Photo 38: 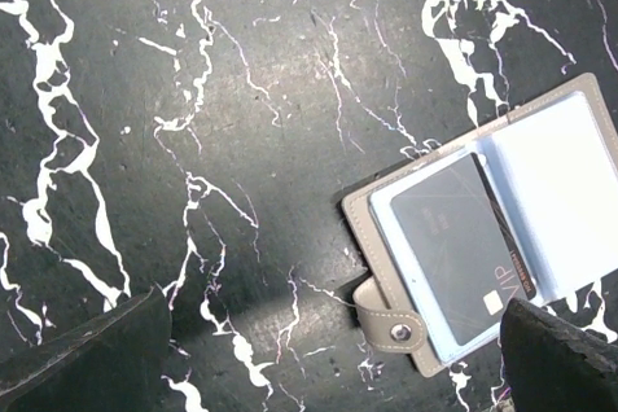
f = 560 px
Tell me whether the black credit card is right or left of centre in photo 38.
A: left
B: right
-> B
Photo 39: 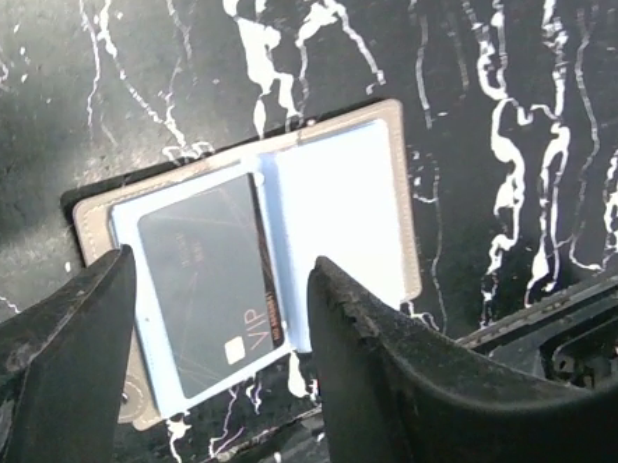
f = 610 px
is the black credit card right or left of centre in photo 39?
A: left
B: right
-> A
